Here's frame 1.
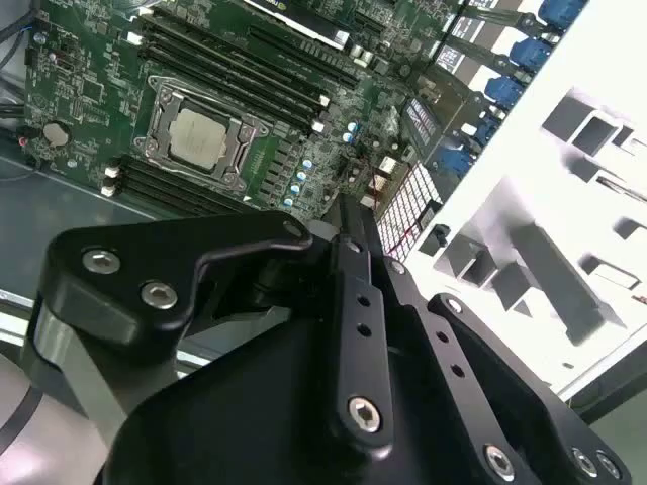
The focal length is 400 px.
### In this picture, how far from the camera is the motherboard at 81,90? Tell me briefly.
The camera is 12.8 inches from the motherboard at 81,90.

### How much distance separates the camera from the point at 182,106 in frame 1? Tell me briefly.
12.8 inches, roughly.

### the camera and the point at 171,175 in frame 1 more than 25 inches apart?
no

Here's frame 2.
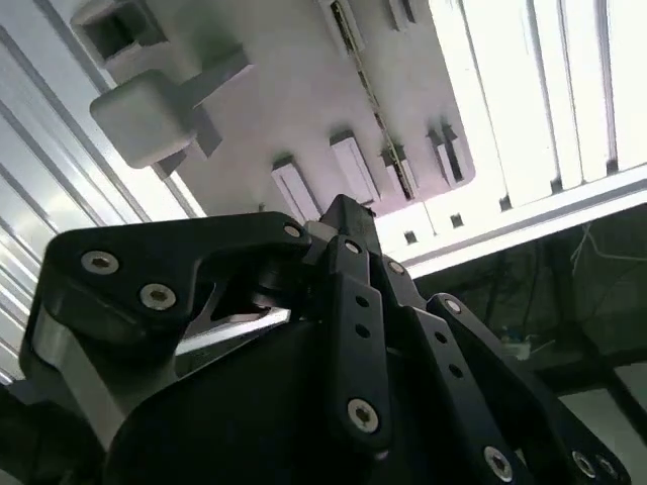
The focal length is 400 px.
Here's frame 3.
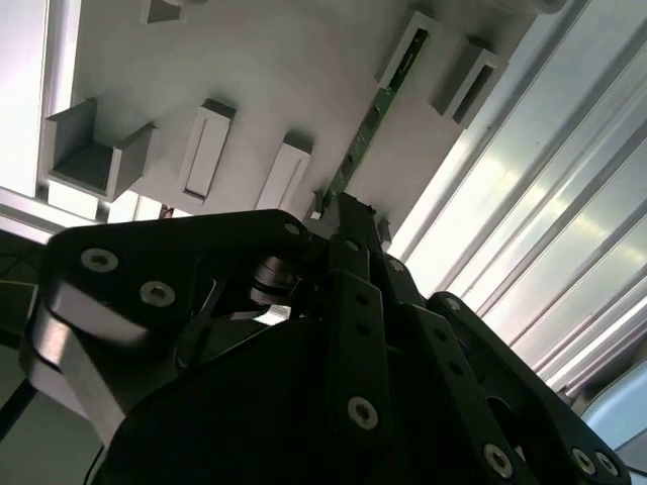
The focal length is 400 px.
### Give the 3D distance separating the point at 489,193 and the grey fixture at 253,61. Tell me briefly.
Roughly 6.4 inches in a straight line.

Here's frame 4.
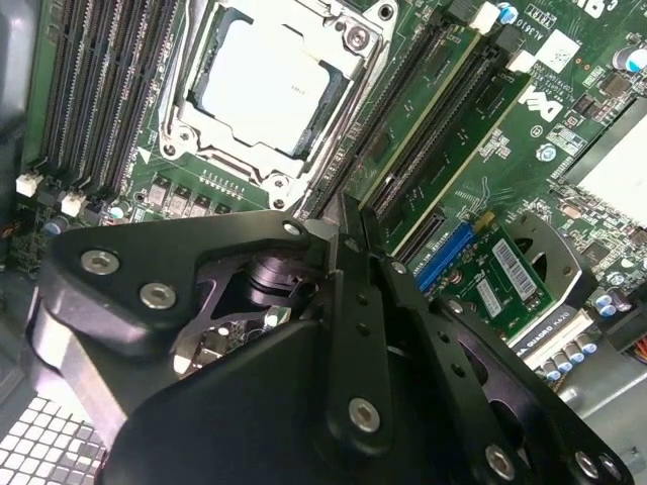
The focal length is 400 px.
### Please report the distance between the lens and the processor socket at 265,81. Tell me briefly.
Looks like 6.3 inches.

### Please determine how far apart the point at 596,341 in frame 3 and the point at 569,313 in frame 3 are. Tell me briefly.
It's about 1.7 inches.

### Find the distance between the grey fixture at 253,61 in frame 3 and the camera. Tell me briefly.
The camera is 8.2 inches from the grey fixture at 253,61 in frame 3.

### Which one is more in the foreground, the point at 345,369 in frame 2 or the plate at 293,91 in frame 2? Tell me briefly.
the point at 345,369 in frame 2

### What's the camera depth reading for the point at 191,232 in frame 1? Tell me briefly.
About 3.7 inches from the camera.

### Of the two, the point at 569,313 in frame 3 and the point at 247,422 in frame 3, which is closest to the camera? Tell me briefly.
That would be the point at 247,422 in frame 3.

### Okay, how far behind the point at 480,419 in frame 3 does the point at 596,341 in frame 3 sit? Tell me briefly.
by 9.6 inches

